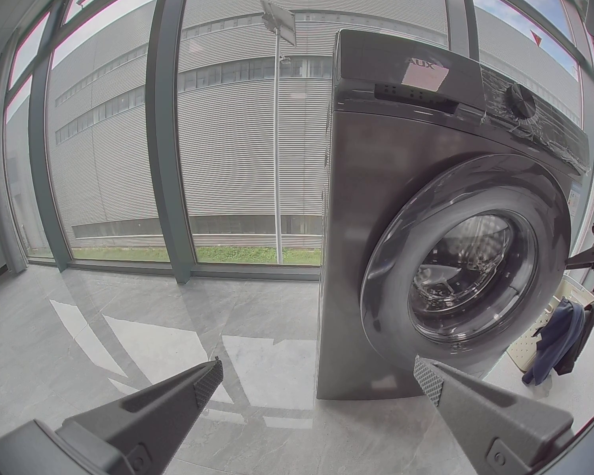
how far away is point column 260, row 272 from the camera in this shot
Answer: About 45.5 in.
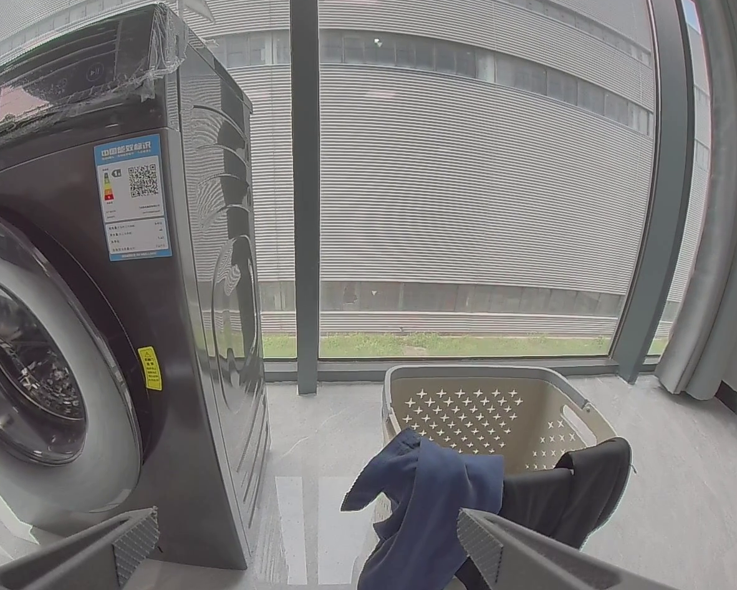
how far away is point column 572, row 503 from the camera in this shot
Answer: About 15.3 in.
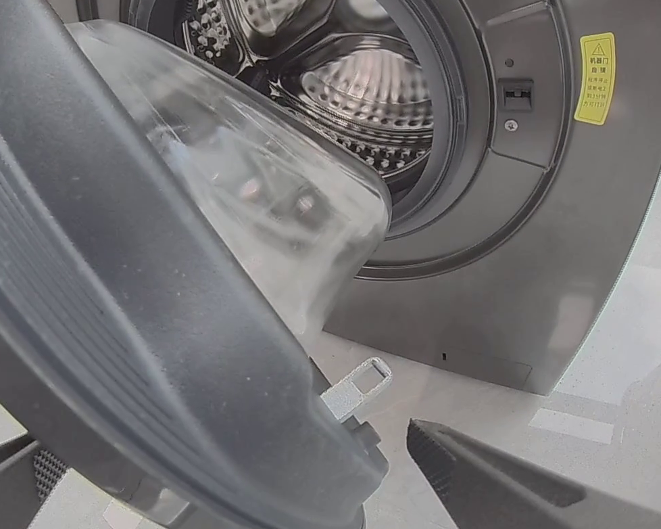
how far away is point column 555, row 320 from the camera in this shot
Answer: About 13.4 in.
